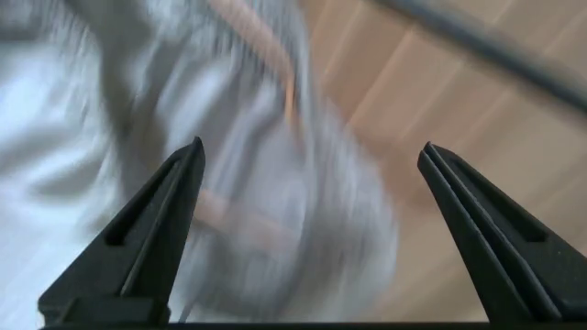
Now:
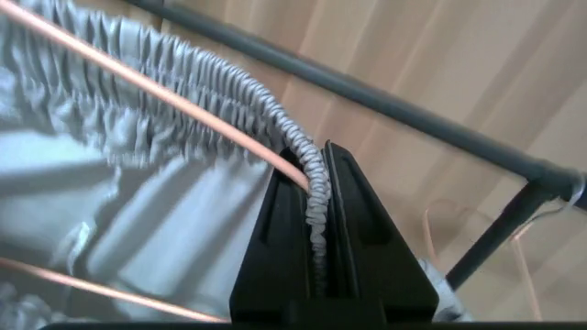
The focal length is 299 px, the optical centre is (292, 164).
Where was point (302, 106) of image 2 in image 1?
[410, 82]
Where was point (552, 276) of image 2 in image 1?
out of view
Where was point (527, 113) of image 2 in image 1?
out of view
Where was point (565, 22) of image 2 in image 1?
out of view
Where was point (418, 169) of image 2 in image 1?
[529, 174]
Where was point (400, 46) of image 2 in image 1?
[558, 24]
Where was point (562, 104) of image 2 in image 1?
out of view
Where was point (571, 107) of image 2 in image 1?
out of view
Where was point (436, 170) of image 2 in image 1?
[550, 180]
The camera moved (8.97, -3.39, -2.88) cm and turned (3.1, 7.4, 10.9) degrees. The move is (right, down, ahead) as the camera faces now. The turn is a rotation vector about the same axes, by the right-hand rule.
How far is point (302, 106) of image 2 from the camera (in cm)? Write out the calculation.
Same point in image 1: (410, 82)
Lens distortion: small
Without the rotation = (410, 82) rotated by (-3.1, -7.4, -10.9) degrees = (351, 86)
Disparity in x = 351 − 302 = 49 px
Pixels from centre = 351 − 292 = 59 px
Depth = (focal length × move right − pixels from centre × move ahead) ÷ disparity = (299 × 8.97 − 59 × (-2.88)) ÷ 49 = (2682.03 − (-169.92)) ÷ 49 = 2851.95 ÷ 49 = 58.2 cm
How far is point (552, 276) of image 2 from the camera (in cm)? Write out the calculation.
Same point in image 1: out of view, so can't triangulate
Depth ≈ 67.2 cm
